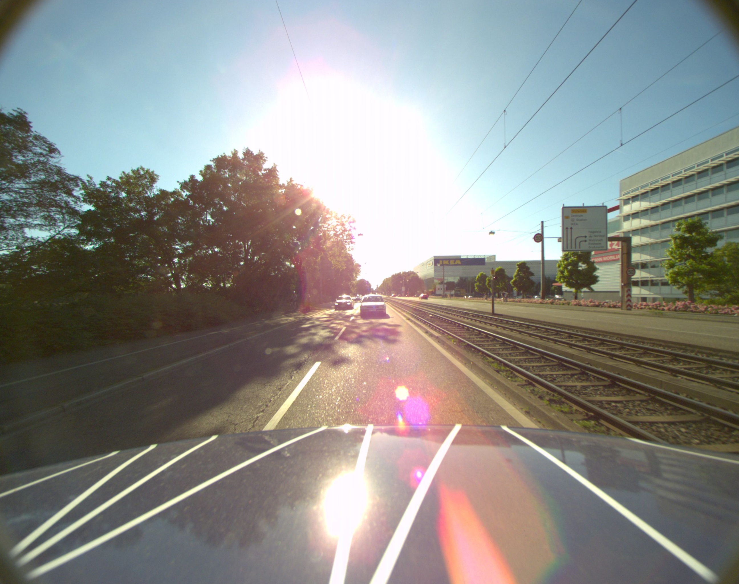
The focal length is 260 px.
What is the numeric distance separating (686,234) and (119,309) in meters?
33.7

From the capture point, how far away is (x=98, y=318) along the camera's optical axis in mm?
8074

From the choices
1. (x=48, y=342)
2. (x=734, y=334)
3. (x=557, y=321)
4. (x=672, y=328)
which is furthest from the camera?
(x=557, y=321)

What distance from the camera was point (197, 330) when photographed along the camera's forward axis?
489 inches

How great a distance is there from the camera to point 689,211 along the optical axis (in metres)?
43.0

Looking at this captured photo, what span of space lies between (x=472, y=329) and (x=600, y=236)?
16.9m

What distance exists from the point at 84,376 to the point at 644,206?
74.6 metres

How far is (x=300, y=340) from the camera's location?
9430 mm

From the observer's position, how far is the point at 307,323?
15003 mm

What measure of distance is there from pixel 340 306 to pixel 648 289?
200 ft

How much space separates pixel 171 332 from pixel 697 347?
18561 mm

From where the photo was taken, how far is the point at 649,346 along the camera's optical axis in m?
7.86

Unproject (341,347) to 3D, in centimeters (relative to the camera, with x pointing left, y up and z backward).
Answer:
(91, -163, -808)

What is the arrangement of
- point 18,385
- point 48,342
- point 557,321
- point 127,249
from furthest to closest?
point 127,249, point 557,321, point 48,342, point 18,385

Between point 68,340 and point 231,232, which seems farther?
point 231,232

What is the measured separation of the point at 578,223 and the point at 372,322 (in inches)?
726

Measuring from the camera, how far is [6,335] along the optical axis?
6.00 meters

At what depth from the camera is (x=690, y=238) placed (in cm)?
1843

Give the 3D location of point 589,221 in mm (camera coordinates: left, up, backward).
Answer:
(-16937, 5682, -20103)

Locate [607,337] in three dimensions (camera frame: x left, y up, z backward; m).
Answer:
(-8.59, -1.54, -9.42)

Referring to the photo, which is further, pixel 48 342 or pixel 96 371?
pixel 48 342

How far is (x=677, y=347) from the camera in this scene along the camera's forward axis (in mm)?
7348

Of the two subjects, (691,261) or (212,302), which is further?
(691,261)
